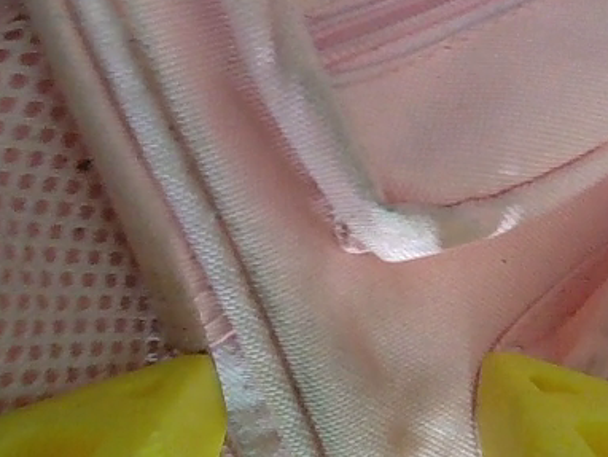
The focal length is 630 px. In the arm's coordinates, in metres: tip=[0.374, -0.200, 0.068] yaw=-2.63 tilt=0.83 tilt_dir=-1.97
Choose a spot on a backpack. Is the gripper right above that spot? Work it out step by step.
Backpack: pixel (363, 298)
Spot straight below the gripper: (342, 383)
Offset right in the picture ≈ 0.005 m
Offset up in the picture ≈ 0.011 m
Picture right, in the arm's axes = (cos(yaw), sin(yaw)) = (cos(-2.63), sin(-2.63)) = (-0.872, -0.490)
Picture up, in the arm's axes = (-sin(yaw), cos(yaw)) = (0.490, -0.872)
Move = offset right × picture right + offset up × picture up = 0.005 × (-0.872, -0.490) + 0.011 × (0.490, -0.872) = (0.001, -0.012) m
Target = tip + move = (0.374, -0.200) + (0.001, -0.012) = (0.375, -0.212) m
Distance to move = √(0.001² + (-0.012)²) = 0.012 m
Lined up (within 0.02 m)? 0.012 < 0.02, so yes
